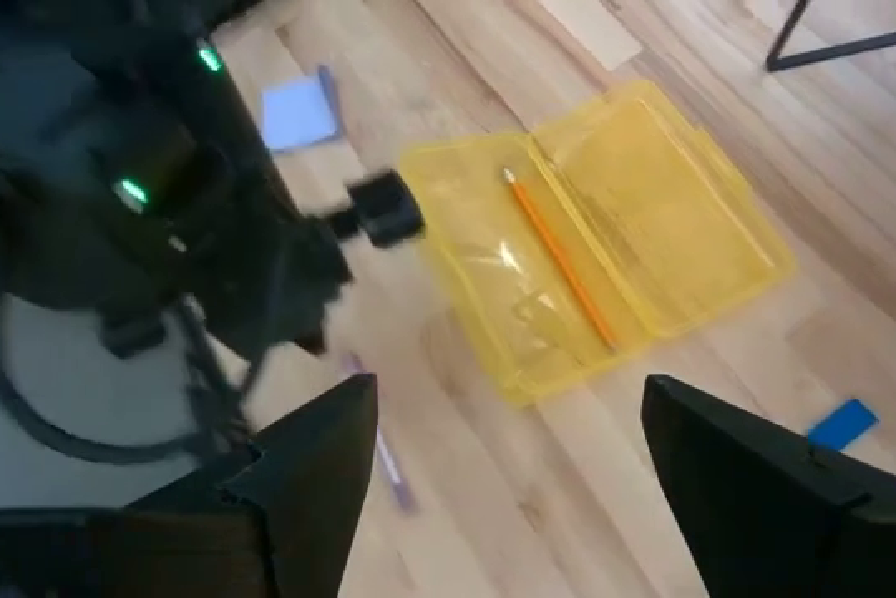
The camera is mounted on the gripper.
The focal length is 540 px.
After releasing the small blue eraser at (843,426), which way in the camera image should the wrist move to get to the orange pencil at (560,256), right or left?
left
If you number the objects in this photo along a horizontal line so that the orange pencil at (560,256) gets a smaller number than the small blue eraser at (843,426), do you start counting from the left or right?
left
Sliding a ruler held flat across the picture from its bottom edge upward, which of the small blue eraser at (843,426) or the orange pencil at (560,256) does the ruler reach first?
the small blue eraser
